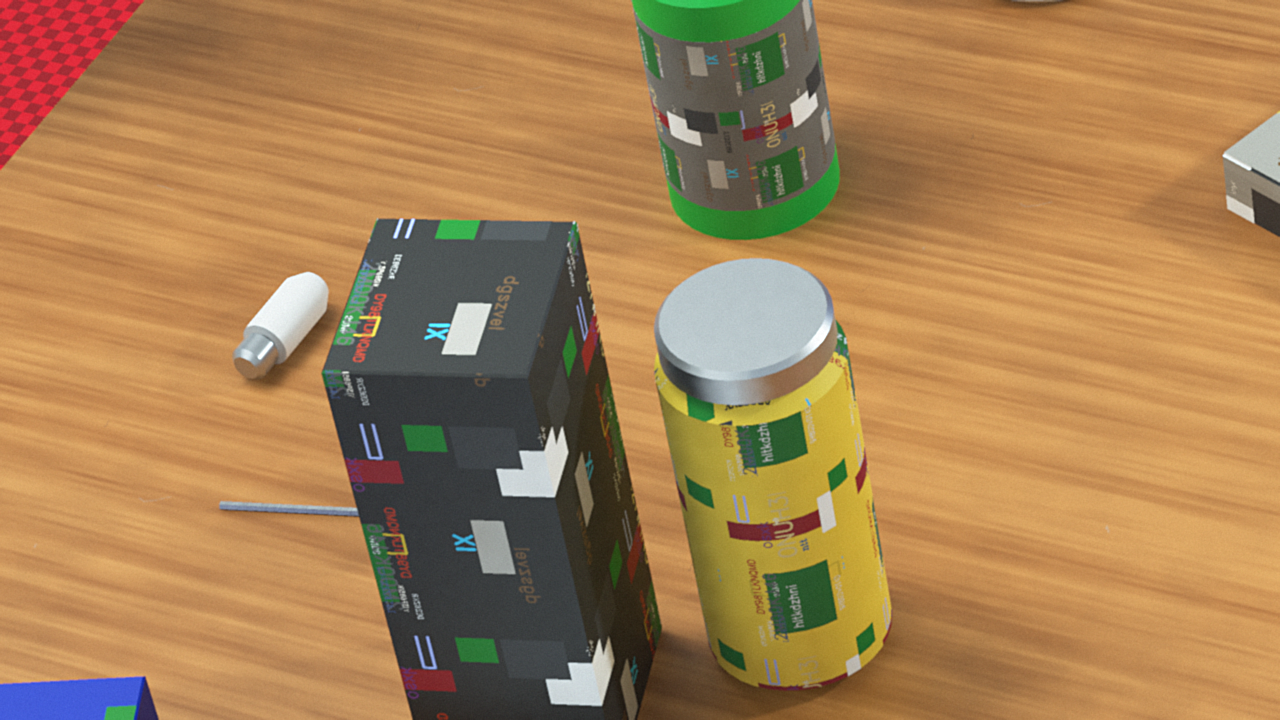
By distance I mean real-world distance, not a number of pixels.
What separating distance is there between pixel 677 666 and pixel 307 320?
0.797ft

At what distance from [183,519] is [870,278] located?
10.93 inches

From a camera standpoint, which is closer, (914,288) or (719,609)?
(719,609)

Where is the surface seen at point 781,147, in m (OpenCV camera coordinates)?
(0.054, -0.081, 1.874)

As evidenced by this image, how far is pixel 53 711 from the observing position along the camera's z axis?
1706 millimetres

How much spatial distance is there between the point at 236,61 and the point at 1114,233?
393mm

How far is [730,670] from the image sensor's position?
1716mm

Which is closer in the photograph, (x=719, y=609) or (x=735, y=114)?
(x=719, y=609)

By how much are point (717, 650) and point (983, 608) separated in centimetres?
9.6

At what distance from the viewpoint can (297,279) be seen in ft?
6.210

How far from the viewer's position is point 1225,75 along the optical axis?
1.930 m

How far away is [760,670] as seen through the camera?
1.704 meters

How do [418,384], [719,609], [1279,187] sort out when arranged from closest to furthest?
[418,384] < [719,609] < [1279,187]

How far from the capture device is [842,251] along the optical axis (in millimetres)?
1886

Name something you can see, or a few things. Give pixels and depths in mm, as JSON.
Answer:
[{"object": "jar", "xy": [772, 474], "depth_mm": 1638}]

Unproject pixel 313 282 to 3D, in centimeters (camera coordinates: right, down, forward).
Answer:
(-12.6, -3.0, 189.3)

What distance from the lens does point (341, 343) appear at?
1.592 meters

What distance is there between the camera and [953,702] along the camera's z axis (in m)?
1.699
